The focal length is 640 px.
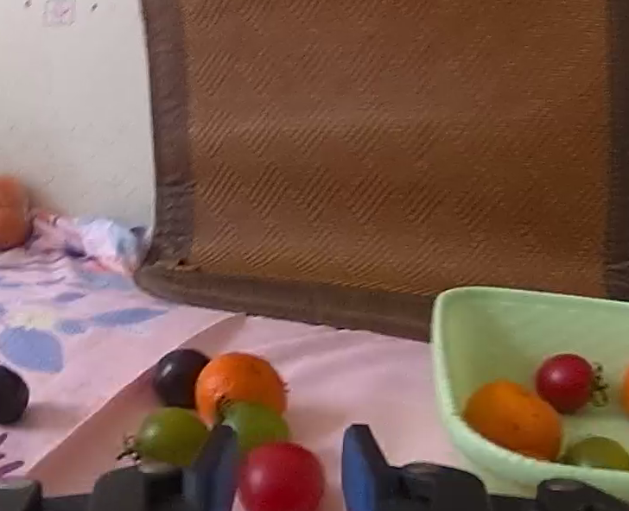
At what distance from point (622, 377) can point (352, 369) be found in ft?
0.467

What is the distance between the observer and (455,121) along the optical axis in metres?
0.443

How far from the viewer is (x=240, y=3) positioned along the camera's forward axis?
0.470m

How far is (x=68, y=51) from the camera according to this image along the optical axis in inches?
20.89

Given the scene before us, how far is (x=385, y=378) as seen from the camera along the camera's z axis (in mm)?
330

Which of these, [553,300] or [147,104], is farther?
[147,104]

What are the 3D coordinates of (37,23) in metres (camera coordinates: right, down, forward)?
(-0.253, -0.218, 0.532)

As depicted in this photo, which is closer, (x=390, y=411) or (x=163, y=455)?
(x=163, y=455)

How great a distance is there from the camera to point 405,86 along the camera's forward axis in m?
0.452

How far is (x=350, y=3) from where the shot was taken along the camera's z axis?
17.66 inches

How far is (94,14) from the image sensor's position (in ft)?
1.693

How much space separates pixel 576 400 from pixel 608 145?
0.214m

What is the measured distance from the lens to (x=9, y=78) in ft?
1.815

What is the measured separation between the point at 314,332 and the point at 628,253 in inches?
9.28

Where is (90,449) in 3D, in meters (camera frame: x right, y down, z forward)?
(-0.087, 0.075, 0.233)

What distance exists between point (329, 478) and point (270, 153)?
30.6 centimetres

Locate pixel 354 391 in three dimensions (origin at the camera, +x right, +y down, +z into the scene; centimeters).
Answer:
(2.0, 6.7, 31.3)

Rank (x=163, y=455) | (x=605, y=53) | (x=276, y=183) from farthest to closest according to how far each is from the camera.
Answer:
(x=276, y=183), (x=605, y=53), (x=163, y=455)

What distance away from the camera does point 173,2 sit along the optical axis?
1.590ft

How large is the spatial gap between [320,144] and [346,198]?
0.045 metres

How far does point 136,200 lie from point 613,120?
39.3cm

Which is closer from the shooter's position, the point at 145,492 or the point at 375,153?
the point at 145,492

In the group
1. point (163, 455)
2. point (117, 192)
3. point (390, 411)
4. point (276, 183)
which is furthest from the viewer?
point (117, 192)
